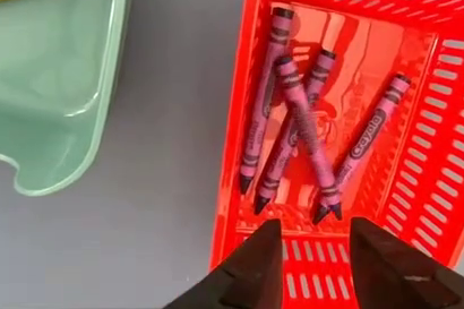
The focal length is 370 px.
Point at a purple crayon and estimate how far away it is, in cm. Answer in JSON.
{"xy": [282, 14], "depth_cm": 15.6}
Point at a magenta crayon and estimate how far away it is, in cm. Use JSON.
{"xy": [286, 70], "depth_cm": 16.7}
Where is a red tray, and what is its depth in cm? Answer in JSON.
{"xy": [460, 32], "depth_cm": 16.5}
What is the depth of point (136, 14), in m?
0.157
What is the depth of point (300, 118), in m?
0.179
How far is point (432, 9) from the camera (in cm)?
14.9
